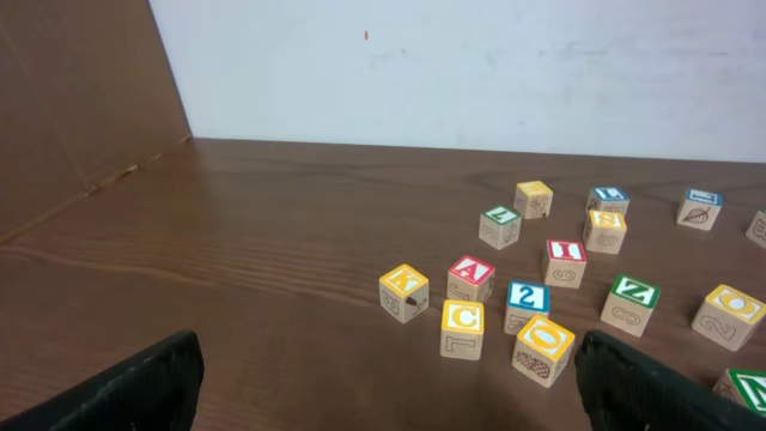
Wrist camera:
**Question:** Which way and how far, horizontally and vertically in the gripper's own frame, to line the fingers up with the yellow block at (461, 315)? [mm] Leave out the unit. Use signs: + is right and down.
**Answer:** +56, +117

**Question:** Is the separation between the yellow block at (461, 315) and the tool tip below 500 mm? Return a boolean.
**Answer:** True

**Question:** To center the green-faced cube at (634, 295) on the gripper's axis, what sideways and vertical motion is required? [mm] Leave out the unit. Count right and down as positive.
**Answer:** +188, +109

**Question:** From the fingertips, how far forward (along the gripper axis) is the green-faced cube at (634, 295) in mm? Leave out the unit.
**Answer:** 164

